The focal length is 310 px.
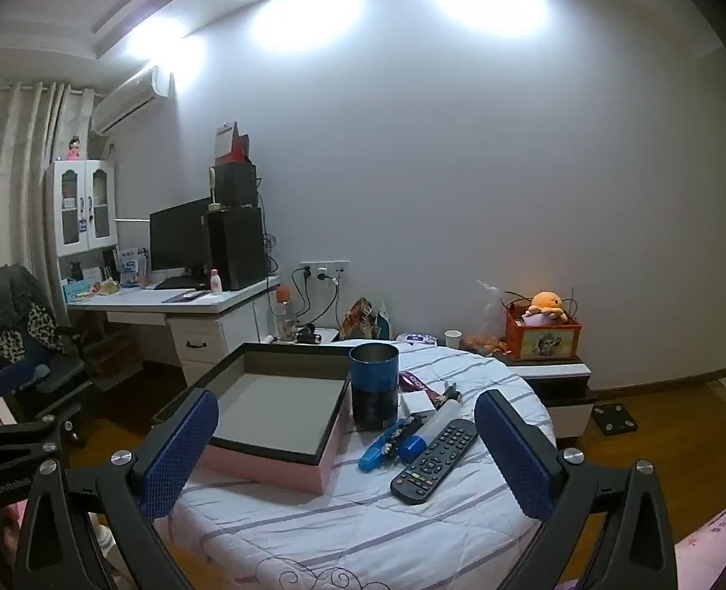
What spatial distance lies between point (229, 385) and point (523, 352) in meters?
1.14

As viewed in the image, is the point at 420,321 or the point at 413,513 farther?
the point at 420,321

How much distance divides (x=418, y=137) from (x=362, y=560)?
1.43 metres

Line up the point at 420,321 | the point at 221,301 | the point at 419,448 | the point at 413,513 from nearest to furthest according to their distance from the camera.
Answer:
the point at 413,513
the point at 419,448
the point at 221,301
the point at 420,321

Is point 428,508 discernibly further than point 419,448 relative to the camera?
No

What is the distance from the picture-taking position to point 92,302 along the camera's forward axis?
129.8 cm

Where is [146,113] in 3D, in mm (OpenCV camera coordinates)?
(-1498, -1315, 1487)

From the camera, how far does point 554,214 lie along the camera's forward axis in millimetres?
1181

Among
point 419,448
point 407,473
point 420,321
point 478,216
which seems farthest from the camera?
point 420,321

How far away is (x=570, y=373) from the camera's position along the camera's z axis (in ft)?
3.29

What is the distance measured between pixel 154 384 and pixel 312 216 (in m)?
1.66

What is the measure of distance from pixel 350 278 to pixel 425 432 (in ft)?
3.79

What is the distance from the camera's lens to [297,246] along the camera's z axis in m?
1.49

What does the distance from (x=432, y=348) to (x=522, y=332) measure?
2.329ft

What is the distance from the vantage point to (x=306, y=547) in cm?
20.4

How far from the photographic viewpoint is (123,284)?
67.30 inches

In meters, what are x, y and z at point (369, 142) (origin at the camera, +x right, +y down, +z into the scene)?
(0.036, -0.700, 1.291)

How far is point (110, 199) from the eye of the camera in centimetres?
164.8

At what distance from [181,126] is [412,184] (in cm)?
145.6

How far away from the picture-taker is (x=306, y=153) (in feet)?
4.47

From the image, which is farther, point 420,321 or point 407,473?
point 420,321

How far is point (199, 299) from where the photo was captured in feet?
3.77

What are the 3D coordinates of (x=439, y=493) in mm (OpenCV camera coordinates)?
(83, 206, 265)
